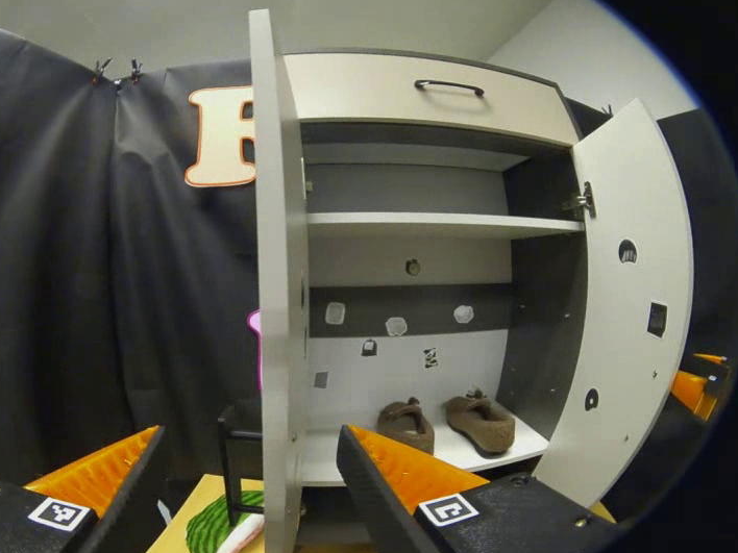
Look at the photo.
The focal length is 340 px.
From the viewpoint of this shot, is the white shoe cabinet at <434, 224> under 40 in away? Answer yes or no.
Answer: Yes
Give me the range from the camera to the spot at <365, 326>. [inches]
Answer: The range from the camera to the spot at <365, 326> is 27.7 in.
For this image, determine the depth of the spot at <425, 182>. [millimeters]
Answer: The spot at <425, 182> is at a depth of 716 mm.
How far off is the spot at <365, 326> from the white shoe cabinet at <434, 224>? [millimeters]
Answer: From the white shoe cabinet at <434, 224> to the spot at <365, 326> it is 322 mm.
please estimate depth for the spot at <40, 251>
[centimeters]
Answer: Measured from the camera, the spot at <40, 251> is 36.9 cm away.
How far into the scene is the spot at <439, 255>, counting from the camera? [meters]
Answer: The estimated depth of the spot at <439, 255> from the camera is 0.725 m.
